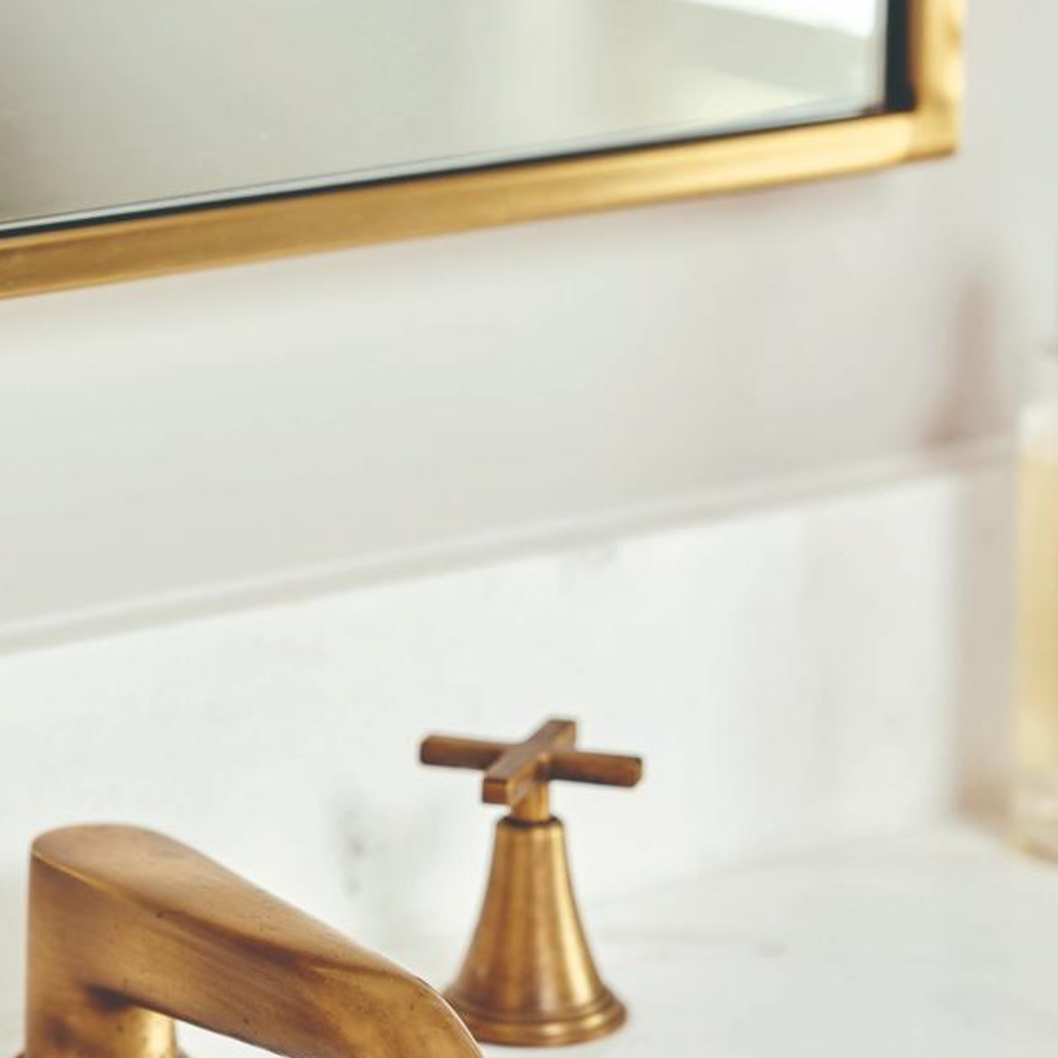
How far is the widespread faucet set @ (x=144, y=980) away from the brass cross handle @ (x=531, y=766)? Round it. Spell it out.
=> Twelve centimetres
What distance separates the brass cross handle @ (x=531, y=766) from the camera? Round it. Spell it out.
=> One hundred six centimetres
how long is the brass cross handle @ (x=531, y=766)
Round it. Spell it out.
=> Six centimetres
